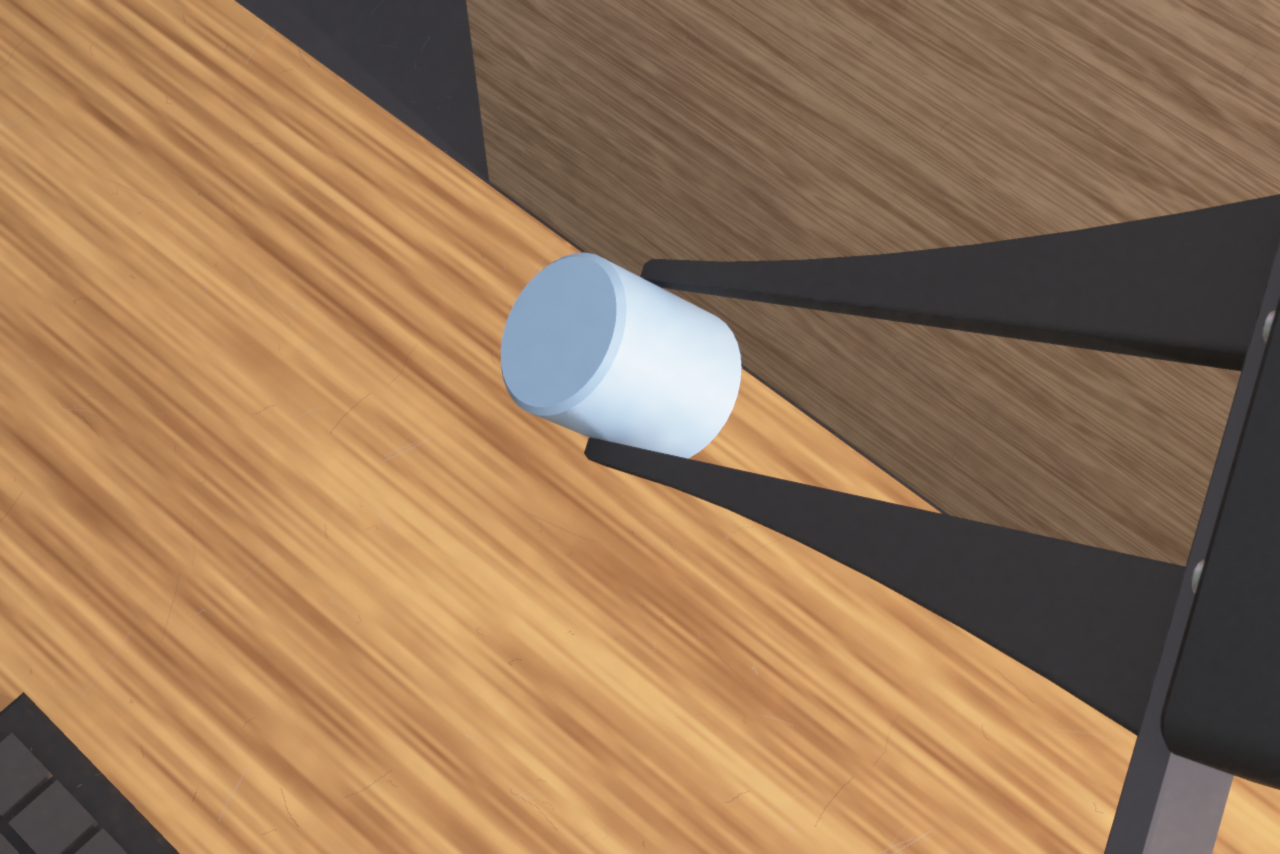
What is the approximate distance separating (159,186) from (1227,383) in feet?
1.882

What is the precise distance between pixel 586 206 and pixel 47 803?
877 millimetres

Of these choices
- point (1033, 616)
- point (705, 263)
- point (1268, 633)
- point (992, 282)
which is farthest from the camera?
point (705, 263)

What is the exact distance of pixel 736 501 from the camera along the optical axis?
1.046ft

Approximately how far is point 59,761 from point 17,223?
18.9 cm

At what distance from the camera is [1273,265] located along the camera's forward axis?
10.26 inches

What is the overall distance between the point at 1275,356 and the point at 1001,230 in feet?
2.575

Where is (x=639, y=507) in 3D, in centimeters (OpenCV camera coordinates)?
(0.0, 2.3, 56.6)

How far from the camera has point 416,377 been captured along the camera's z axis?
23.17 inches

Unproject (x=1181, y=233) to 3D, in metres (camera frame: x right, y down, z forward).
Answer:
(0.076, -0.027, 0.275)

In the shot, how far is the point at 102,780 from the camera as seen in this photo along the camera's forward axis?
51.4 centimetres

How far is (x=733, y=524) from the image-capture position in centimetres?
56.3

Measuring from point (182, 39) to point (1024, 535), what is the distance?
1.485 ft

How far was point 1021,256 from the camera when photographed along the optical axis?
0.294 m

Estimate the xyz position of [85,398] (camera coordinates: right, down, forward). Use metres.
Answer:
(-0.167, -0.009, 0.586)

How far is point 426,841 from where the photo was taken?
519 mm

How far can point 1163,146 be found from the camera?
887 mm

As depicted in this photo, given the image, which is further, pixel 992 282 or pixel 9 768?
pixel 9 768

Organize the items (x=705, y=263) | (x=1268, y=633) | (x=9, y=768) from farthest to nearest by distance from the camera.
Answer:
(x=9, y=768) > (x=705, y=263) > (x=1268, y=633)

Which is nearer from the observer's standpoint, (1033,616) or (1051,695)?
(1033,616)

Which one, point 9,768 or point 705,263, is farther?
point 9,768

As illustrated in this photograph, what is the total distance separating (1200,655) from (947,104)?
0.762 m

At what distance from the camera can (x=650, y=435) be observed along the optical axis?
346 millimetres
